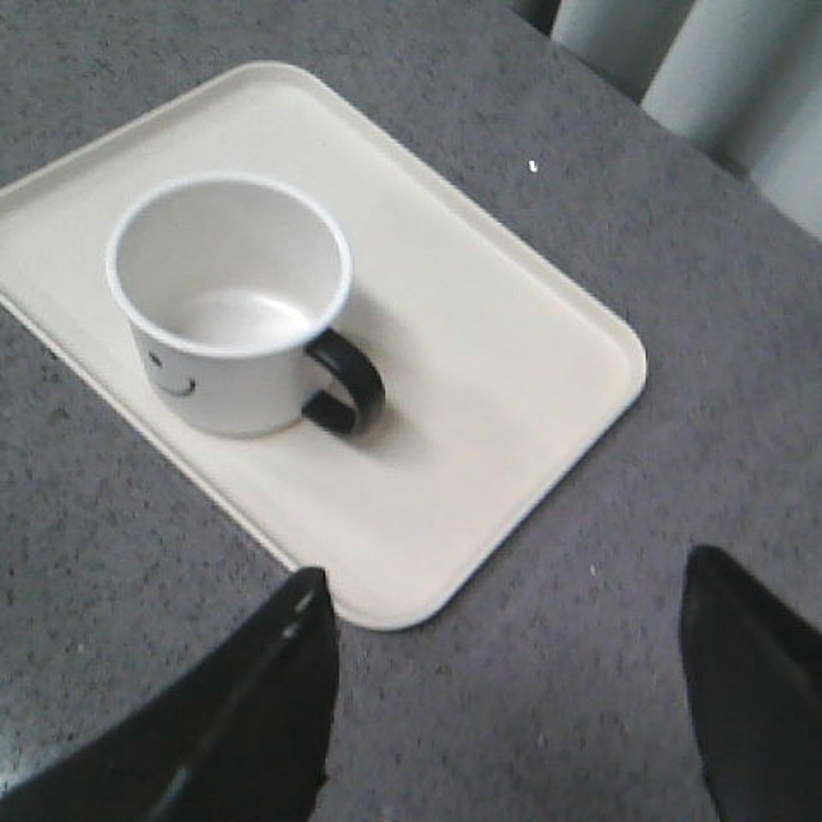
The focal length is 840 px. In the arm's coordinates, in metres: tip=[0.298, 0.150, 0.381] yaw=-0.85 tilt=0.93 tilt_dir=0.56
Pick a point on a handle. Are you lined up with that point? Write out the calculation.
Handle: at (345, 418)
Where the gripper would land, going straight down: (389, 818)
Gap right in the picture ≈ -0.032 m
Gap up in the picture ≈ 0.162 m
Picture right, in the arm's axes = (cos(yaw), sin(yaw)) = (cos(-0.85), sin(-0.85)) = (0.660, -0.751)
Picture up, in the arm's axes = (-sin(yaw), cos(yaw)) = (0.751, 0.660)
Move = gap right × picture right + gap up × picture up = -0.032 × (0.660, -0.751) + 0.162 × (0.751, 0.660) = (0.101, 0.131) m
Target = tip + move = (0.298, 0.150) + (0.101, 0.131) = (0.399, 0.281) m
Distance to move = √(0.101² + 0.131²) = 0.165 m
Lined up (within 0.02 m)? 0.165 ≥ 0.02, so no
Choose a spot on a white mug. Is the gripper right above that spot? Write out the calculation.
White mug: at (226, 264)
Where the gripper would land, going straight down: (389, 818)
Gap right in the picture ≈ -0.095 m
Gap up in the picture ≈ 0.236 m
Picture right, in the arm's axes = (cos(yaw), sin(yaw)) = (cos(-0.85), sin(-0.85)) = (0.660, -0.751)
Picture up, in the arm's axes = (-sin(yaw), cos(yaw)) = (0.751, 0.660)
Move = gap right × picture right + gap up × picture up = -0.095 × (0.660, -0.751) + 0.236 × (0.751, 0.660) = (0.115, 0.227) m
Target = tip + move = (0.298, 0.150) + (0.115, 0.227) = (0.413, 0.377) m
Distance to move = √(0.115² + 0.227²) = 0.254 m
Lined up (within 0.02 m)? 0.254 ≥ 0.02, so no
